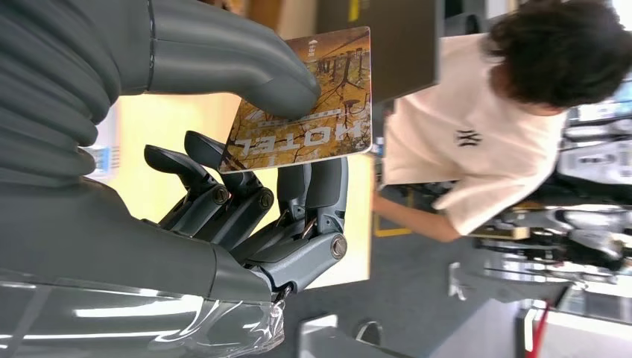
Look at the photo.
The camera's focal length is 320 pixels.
Please determine whether pixel <449, 326> is closer to the camera than the person @ <492, 127>. Write 1 for yes and 0 for no.
0
Under 20ft from the camera, pixel <414, 318>? Write 1 for yes and 0 for no.
1
What's farther from the viewpoint: pixel <381, 285> or pixel <431, 333>?
pixel <431, 333>
Next, the distance between the person @ <492, 127> and pixel <431, 333>. (in feet)
about 9ft
Need to know the nearer one: pixel <400, 344> or pixel <598, 268>.
pixel <400, 344>
Camera distance of pixel <428, 344> in feet?
about 9ft
how far apart pixel <414, 318> and pixel <598, 268>
(in feet)
about 7ft
